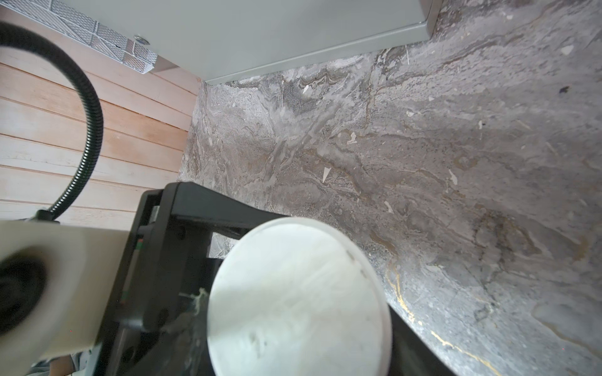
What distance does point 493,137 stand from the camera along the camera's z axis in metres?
0.158

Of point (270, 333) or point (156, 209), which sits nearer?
point (270, 333)

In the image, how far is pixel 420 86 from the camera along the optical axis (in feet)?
0.657

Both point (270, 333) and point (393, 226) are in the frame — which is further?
point (393, 226)

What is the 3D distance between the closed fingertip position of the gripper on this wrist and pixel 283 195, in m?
0.216

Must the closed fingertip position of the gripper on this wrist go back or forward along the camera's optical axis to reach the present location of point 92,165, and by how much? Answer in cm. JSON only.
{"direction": "forward", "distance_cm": 2.9}

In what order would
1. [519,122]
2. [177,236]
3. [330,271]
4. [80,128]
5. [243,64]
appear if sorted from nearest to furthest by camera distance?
[330,271]
[177,236]
[519,122]
[243,64]
[80,128]

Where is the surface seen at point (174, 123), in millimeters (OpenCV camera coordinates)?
(-368, -188, 693)

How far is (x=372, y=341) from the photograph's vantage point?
0.064m

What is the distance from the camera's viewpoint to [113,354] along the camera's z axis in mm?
102

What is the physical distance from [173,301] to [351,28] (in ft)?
0.890

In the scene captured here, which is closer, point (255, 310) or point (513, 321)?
point (255, 310)

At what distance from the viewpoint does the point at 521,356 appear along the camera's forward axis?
13.2 cm

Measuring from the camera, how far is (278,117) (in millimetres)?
348

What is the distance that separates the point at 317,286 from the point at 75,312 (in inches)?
4.39

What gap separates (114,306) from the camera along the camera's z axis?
0.106 meters

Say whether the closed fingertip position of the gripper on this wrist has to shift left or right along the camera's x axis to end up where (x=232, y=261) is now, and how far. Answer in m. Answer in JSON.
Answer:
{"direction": "left", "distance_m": 0.019}

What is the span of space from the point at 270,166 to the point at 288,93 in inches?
4.54

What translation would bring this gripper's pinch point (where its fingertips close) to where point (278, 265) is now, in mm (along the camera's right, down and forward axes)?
(-2, -24, -20)

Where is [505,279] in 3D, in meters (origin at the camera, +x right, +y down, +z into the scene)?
(0.148, 0.060, 0.142)

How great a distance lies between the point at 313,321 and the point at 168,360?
0.045m

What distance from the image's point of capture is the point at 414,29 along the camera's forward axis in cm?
19.5

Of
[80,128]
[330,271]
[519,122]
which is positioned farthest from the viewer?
[80,128]

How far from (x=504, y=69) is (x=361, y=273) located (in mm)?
202

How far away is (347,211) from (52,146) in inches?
28.37

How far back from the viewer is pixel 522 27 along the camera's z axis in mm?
157

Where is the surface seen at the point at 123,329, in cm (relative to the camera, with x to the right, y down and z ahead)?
(-8.1, 6.8, 10.5)
